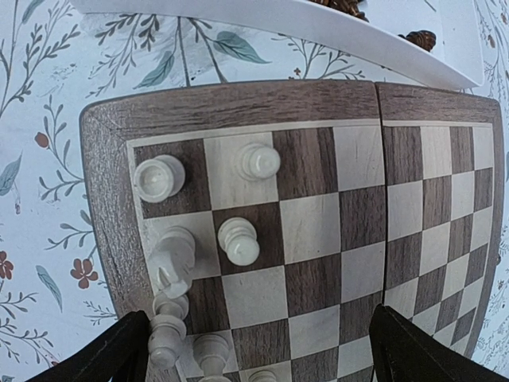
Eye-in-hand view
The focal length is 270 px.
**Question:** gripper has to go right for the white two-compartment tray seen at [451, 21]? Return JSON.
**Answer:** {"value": true}

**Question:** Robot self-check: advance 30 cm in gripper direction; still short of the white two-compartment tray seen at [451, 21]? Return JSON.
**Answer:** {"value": false}

